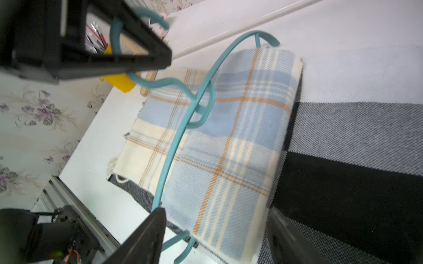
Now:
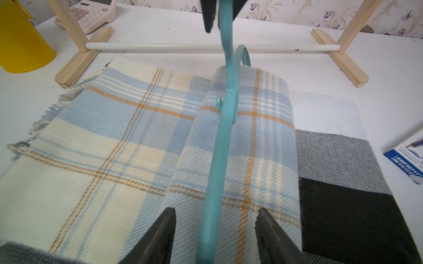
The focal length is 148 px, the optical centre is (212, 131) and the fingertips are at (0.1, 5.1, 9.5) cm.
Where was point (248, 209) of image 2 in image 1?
[218, 175]
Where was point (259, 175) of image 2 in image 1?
[233, 152]
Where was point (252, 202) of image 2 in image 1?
[222, 170]
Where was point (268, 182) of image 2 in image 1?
[238, 157]
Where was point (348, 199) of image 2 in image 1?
[350, 177]
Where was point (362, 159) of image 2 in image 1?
[398, 131]
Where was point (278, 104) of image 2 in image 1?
[270, 84]
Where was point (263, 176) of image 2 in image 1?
[235, 152]
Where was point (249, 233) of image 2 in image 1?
[215, 189]
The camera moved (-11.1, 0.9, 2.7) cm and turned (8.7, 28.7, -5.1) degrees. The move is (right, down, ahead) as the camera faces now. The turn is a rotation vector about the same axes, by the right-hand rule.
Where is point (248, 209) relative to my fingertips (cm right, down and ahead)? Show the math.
Same point in image 1: (218, 175)
Lens distortion: small
Without the rotation = (218, 175) rotated by (-8.7, -28.7, 5.1) degrees = (130, 206)
Shift in x = 130 - 248 = -118 px
Pixels from centre = 130 - 212 = -82 px
Depth = (focal length · move right - pixels from centre · move ahead) / shift = (148 · (-11.1) - (-82) · 2.7) / (-118) = (-1642.8 - (-221.4)) / (-118) = -1421.4 / (-118) = 12.0 cm
Right of the camera ≈ 2.9 cm
Down from the camera ≈ 5.9 cm
Offset = (right, down, depth) - fingertips = (2.9, 5.9, 12.0) - (0.1, 5.1, 9.5) = (2.8, 0.8, 2.5) cm
Between the fingers? no
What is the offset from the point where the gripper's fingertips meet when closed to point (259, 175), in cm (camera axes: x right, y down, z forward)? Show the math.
Same point in image 1: (233, 152)
Lens distortion: small
Without the rotation = (233, 152) rotated by (-8.7, -28.7, 5.1) degrees = (152, 177)
Shift in x = 152 - 259 = -107 px
Pixels from centre = 152 - 212 = -60 px
Depth = (focal length · move right - pixels from centre · move ahead) / shift = (148 · (-11.1) - (-60) · 2.7) / (-107) = (-1642.8 - (-162)) / (-107) = -1480.8 / (-107) = 13.8 cm
Right of the camera ≈ 4.3 cm
Down from the camera ≈ 3.9 cm
Offset = (right, down, depth) - fingertips = (4.3, 3.9, 13.8) - (0.1, 5.1, 9.5) = (4.2, -1.2, 4.3) cm
Between the fingers? no
